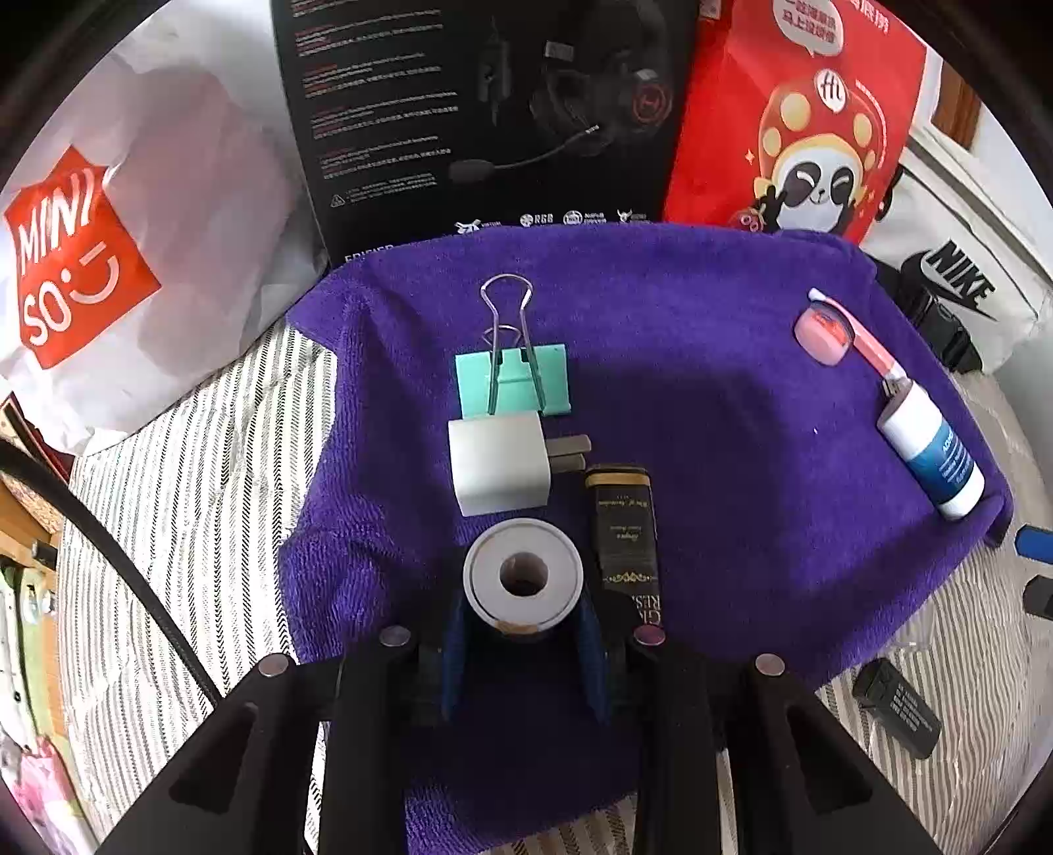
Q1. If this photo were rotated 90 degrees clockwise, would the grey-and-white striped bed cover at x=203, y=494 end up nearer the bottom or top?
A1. top

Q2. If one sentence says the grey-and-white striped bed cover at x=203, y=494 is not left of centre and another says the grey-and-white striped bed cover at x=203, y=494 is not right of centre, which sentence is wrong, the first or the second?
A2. the first

